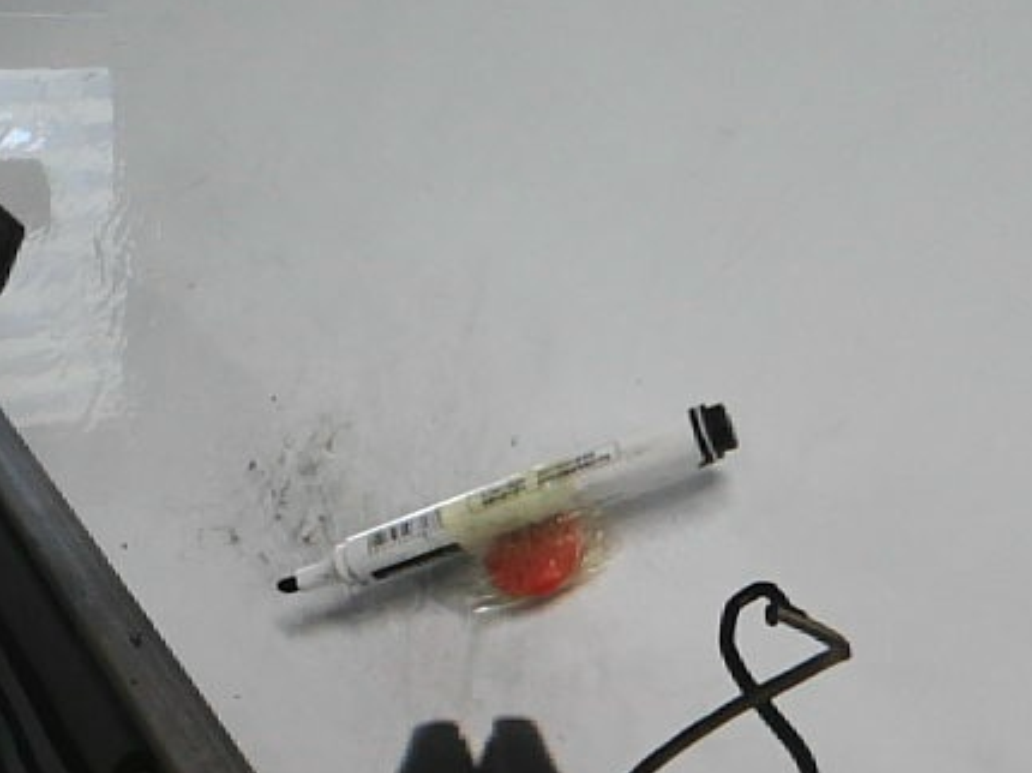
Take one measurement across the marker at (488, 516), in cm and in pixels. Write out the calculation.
True span ≈ 13.5 cm
Edge pixels: (287, 592), (730, 427)
Span in the image = √((730 − 287)² + (592 − 427)²) = 473 px
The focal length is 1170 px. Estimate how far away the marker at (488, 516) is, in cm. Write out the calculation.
Distance = focal length × true span ÷ span in the image = 1170 × 13.5 ÷ 473 = 33.4 cm
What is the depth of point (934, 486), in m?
0.282
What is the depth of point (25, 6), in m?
0.707
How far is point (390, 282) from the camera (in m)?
0.420
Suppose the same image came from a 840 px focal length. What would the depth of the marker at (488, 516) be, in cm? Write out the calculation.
Distance = focal length × true span ÷ span in the image = 840 × 13.5 ÷ 473 = 24.0 cm
